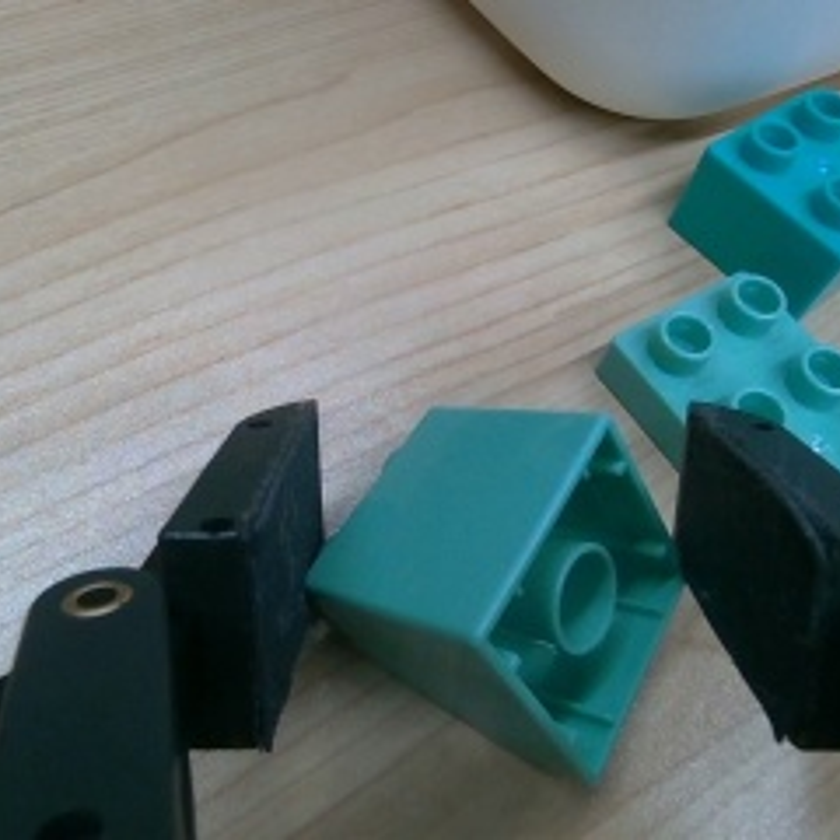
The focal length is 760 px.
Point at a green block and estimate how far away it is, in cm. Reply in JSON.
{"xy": [495, 582], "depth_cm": 7.0}
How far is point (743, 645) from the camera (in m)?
0.079
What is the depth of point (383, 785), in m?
0.095
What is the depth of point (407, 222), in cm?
14.2
